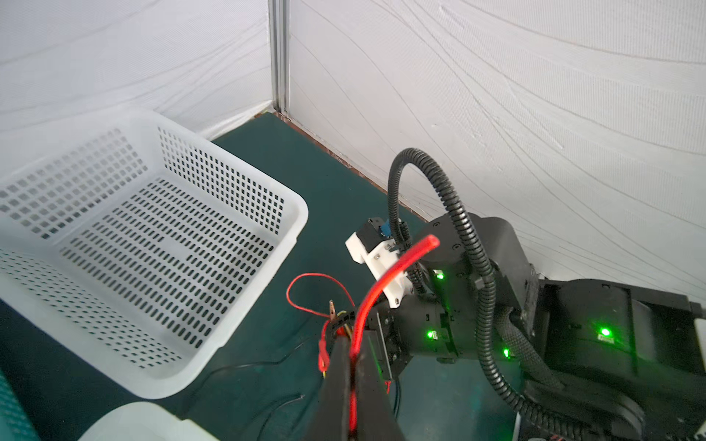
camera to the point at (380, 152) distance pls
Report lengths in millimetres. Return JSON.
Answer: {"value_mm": 584}
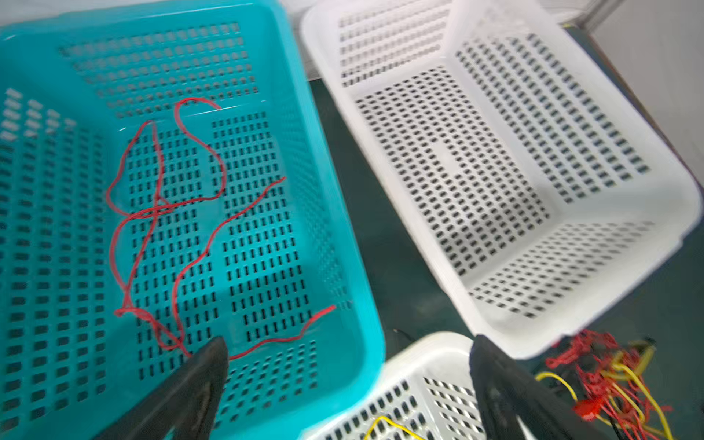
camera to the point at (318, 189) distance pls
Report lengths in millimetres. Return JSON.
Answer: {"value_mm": 200}
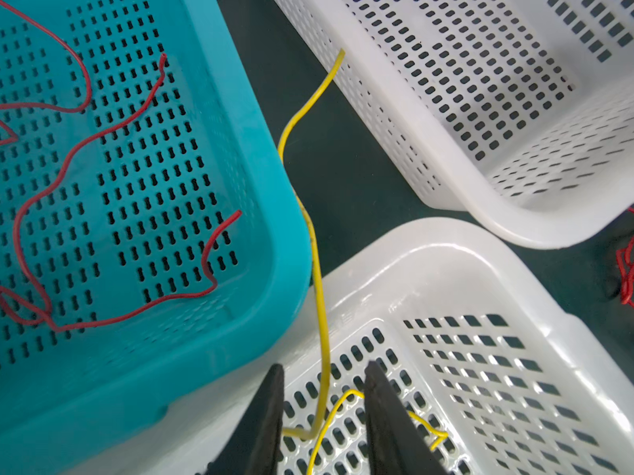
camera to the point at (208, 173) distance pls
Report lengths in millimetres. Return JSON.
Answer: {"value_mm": 207}
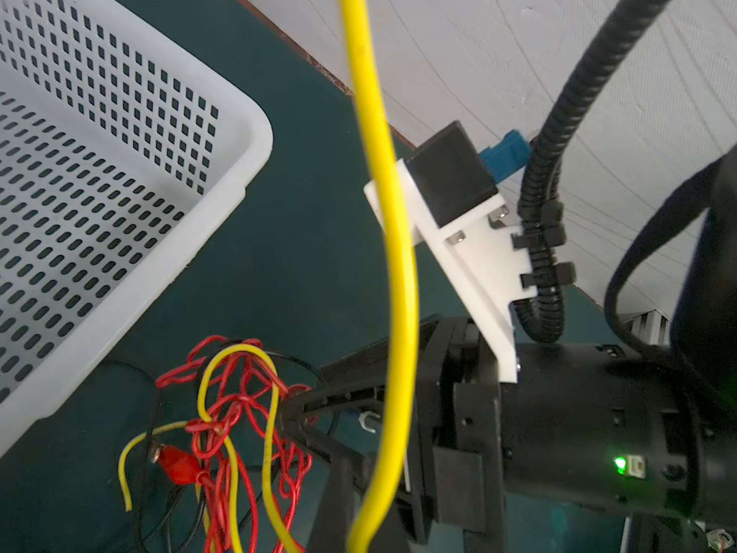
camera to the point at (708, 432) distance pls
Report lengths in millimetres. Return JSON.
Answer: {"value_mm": 118}
